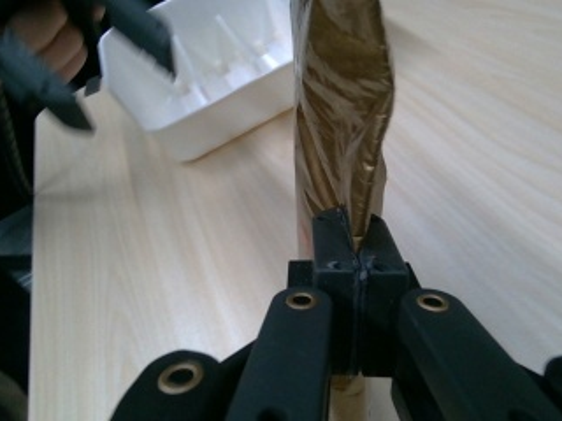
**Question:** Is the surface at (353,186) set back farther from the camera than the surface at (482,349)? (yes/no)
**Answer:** Yes.

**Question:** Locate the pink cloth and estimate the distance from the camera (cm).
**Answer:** Not visible.

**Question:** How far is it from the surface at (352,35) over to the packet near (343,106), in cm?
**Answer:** 1.6 centimeters.

